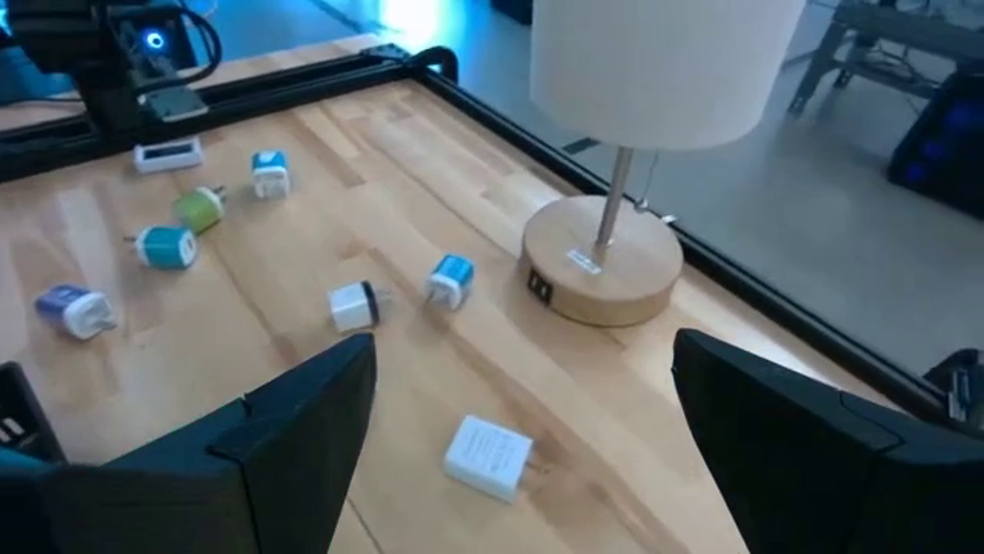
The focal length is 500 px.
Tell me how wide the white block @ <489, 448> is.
4.6 cm
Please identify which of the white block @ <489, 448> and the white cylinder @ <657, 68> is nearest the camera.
the white cylinder
